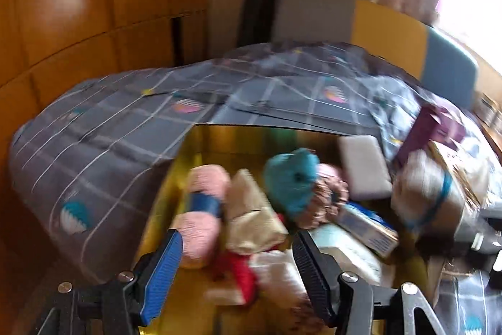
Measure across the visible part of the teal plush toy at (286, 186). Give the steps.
True size ≈ 6.7 cm
Endpoints: (281, 208), (296, 150)
Size in pixels = √((296 - 281)² + (208 - 150)²) = 60 px
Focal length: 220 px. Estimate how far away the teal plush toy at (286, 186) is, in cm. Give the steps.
Depth = focal length · true size / size in pixels = 220 · 6.7 / 60 = 24.6 cm
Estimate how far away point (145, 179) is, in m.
0.299
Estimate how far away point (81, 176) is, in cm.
29.6
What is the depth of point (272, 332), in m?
0.164
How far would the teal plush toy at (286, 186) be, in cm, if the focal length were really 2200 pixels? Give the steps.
Depth = focal length · true size / size in pixels = 2200 · 6.7 / 60 = 245.7 cm
